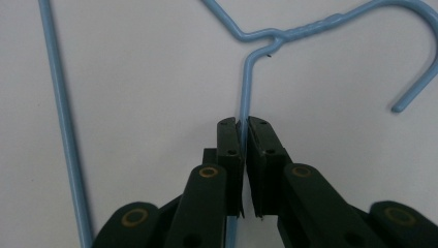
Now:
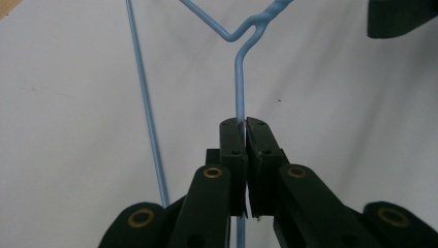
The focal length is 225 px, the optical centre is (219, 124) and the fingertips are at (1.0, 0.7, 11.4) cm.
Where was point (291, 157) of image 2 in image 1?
[294, 157]
